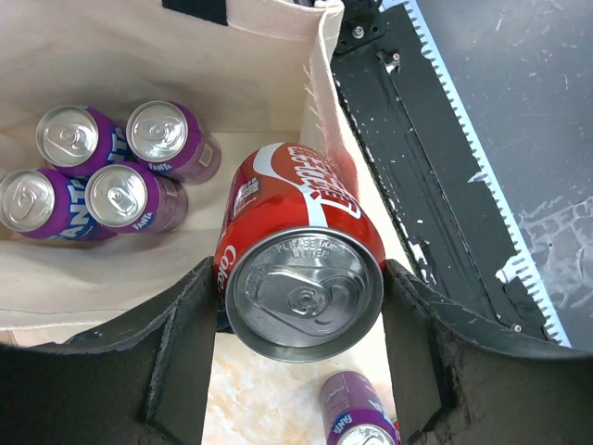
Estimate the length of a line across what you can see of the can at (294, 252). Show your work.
Real size ≈ 5.7 cm
Edge pixels: (216, 252), (383, 252)
Apparent size = 383 − 216 = 167 px
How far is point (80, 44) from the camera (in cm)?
25.2
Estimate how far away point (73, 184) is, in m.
0.33
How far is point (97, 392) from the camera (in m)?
0.06
